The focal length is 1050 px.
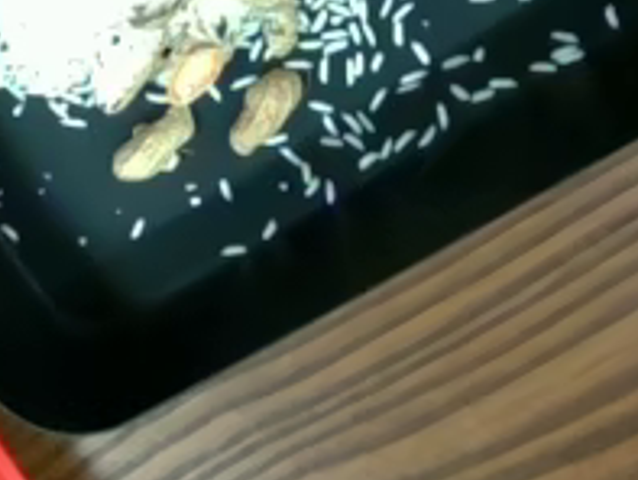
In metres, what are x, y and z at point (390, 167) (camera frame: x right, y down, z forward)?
(0.018, -0.020, 0.284)

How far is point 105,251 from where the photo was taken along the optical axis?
28.9cm

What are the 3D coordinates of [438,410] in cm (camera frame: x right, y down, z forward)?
(3.2, 4.8, 31.4)

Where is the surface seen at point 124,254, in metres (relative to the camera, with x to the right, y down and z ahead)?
(-0.054, 0.004, 0.289)

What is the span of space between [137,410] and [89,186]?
6.1 cm

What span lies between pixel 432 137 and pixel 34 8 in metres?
0.109

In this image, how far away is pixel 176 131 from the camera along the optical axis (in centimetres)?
27.4

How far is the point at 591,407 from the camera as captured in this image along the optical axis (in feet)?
1.038

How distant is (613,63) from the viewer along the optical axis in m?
0.275

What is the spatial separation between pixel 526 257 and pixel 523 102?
4.4 cm

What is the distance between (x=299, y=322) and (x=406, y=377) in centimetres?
5.6

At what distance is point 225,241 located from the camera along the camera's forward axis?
0.290 meters

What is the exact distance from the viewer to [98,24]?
25.9 centimetres

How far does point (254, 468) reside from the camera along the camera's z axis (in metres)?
0.319

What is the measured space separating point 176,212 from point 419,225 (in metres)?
0.065

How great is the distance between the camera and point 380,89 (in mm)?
276

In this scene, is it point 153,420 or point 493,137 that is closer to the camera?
point 493,137

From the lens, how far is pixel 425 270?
0.298 m
